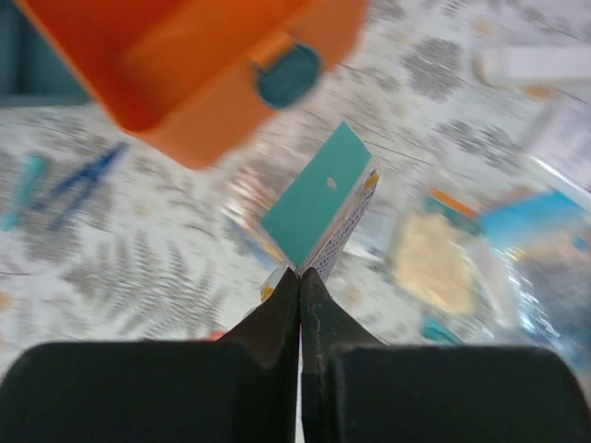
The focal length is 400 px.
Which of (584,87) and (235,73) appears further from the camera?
(584,87)

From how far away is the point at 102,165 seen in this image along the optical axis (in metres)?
0.384

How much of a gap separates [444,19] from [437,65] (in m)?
0.047

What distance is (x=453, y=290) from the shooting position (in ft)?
1.129

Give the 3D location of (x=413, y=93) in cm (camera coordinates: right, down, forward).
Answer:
(11.1, -12.0, 37.3)

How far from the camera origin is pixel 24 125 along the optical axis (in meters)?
0.395

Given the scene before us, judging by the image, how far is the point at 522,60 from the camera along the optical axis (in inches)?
13.69

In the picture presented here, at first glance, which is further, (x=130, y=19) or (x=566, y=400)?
(x=130, y=19)

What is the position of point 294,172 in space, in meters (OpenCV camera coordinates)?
(-0.001, -0.046, 0.372)

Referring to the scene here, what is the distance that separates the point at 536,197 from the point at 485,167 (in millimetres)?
52

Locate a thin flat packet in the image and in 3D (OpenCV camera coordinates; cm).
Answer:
[319, 198], at (0.9, -0.8, 14.2)

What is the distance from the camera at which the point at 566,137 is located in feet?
1.106

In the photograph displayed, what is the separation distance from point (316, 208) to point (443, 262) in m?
0.243

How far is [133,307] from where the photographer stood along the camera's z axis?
1.213ft

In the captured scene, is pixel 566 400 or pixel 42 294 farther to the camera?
pixel 42 294

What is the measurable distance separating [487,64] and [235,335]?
0.362 meters

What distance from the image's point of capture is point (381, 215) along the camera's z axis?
1.152 ft

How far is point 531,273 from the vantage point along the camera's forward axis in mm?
337
